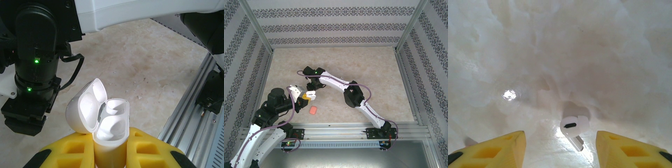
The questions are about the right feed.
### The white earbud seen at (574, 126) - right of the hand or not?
yes

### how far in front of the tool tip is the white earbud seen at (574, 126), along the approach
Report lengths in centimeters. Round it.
approximately 1cm

